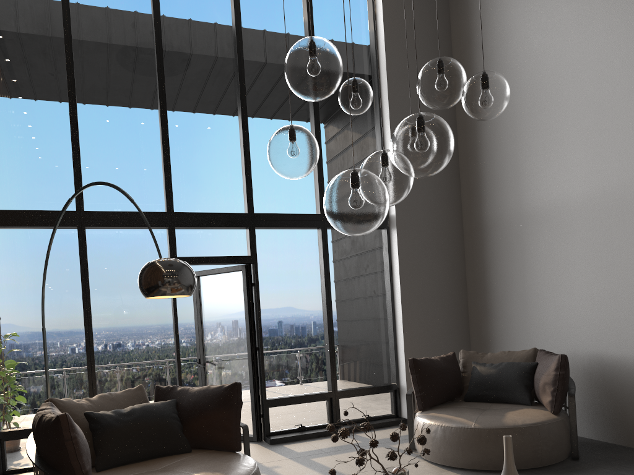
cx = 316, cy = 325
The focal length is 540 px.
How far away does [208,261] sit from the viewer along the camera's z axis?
226 inches

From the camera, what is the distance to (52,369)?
5.26 meters

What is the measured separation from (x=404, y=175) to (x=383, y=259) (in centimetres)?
443

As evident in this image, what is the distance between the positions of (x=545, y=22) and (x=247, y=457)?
5.05m

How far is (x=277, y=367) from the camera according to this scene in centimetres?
611

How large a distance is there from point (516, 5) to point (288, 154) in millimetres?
4798

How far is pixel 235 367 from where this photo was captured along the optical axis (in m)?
6.16

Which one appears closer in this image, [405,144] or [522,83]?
[405,144]

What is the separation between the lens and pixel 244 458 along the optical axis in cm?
372

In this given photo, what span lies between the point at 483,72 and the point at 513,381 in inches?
135

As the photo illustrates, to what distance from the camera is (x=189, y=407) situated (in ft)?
13.1

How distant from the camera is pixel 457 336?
22.0 ft

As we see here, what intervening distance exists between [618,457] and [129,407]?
3.94 m

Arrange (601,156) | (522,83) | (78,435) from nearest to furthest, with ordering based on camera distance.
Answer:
(78,435)
(601,156)
(522,83)

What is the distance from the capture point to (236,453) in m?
3.90

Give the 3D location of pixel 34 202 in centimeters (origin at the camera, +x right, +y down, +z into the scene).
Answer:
(-272, -119, 522)

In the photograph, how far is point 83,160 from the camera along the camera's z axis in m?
5.38

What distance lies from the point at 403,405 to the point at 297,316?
168 cm

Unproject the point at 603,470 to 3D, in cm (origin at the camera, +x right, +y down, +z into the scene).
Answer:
(221, 112, 418)

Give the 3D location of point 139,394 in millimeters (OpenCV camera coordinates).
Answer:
(-1358, 531, 4149)

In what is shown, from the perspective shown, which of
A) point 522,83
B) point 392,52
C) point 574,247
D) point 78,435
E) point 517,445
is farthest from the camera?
point 392,52

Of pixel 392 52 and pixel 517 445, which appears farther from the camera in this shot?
pixel 392 52

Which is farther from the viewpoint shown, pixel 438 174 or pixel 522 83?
pixel 438 174
